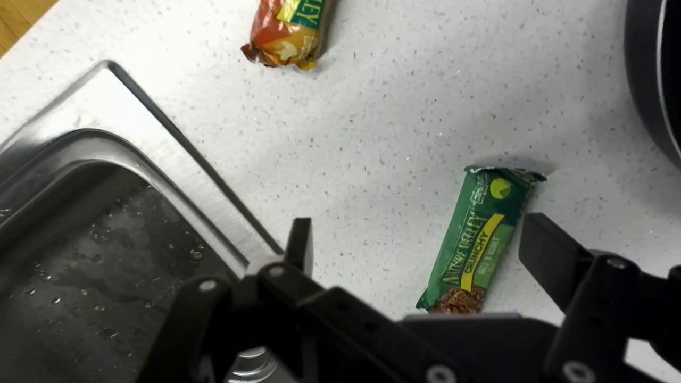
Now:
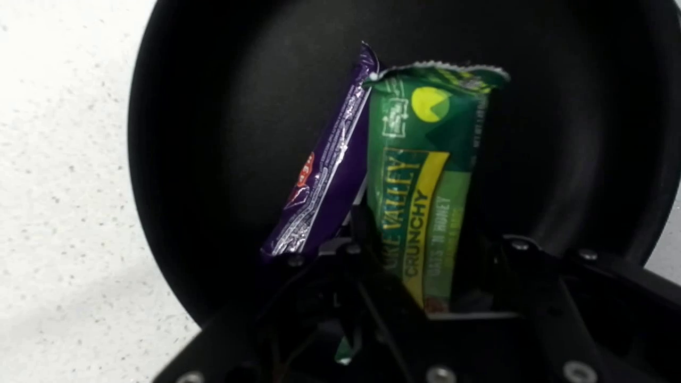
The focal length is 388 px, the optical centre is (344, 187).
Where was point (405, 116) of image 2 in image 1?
moved
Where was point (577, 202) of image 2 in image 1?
out of view
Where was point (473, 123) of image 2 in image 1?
moved
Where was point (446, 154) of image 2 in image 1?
moved
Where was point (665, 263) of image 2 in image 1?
out of view
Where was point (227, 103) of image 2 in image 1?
out of view
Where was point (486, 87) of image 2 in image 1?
moved
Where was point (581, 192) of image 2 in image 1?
out of view
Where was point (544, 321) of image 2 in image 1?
on the gripper
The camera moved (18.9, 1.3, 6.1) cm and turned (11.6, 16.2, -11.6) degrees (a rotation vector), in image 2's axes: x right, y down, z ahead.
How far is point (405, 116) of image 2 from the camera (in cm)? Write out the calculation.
Match in image 1: it moved, so can't triangulate
Depth by eye: about 13.6 cm
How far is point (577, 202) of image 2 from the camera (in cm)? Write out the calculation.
Match in image 1: out of view, so can't triangulate
Depth by eye: about 25.3 cm
